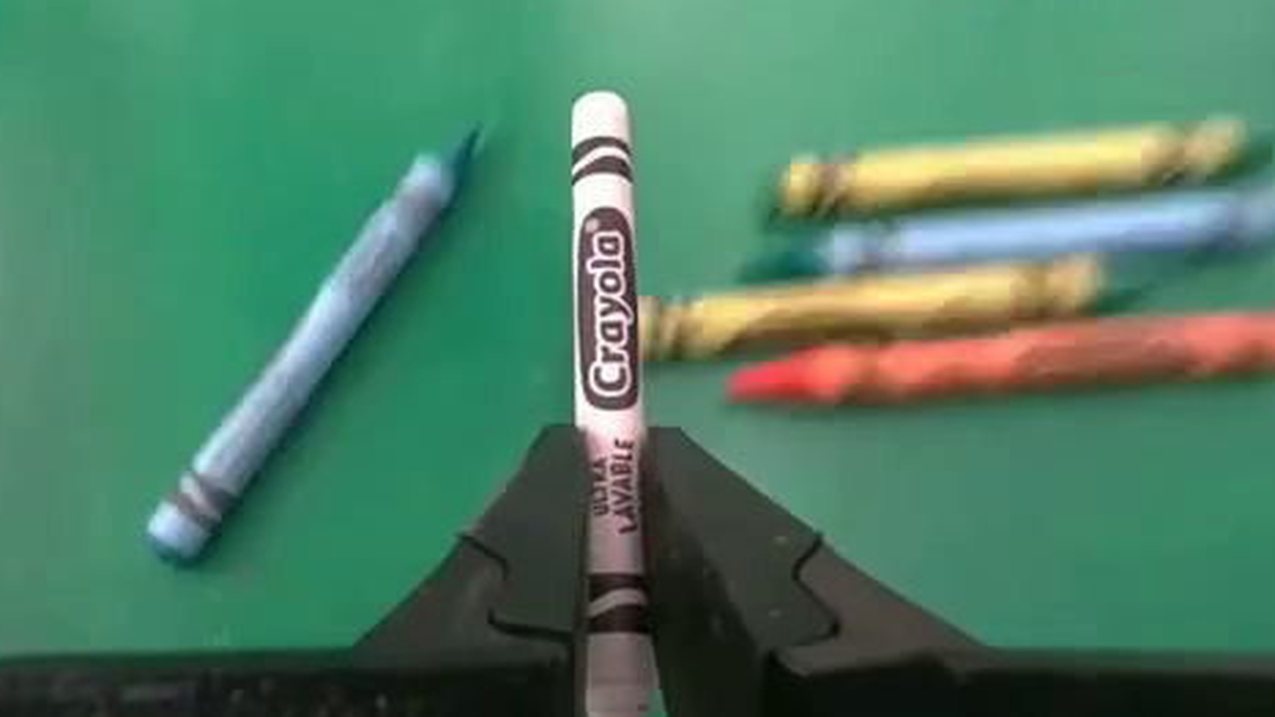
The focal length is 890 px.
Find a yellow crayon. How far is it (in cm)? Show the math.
Location: (1010, 168)
Edge pixels: (779, 190), (1263, 144)
Size in pixels = sqrt((1263 - 779)**2 + (190 - 144)**2) = 486 px
Physical size ~ 9.0 cm
Depth = focal length * physical size / size in pixels = 890 * 9.0 / 486 = 16.5 cm
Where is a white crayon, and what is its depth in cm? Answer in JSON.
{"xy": [603, 242], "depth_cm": 11.1}
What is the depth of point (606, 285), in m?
0.108
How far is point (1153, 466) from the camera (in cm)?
13.5
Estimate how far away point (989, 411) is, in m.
0.140
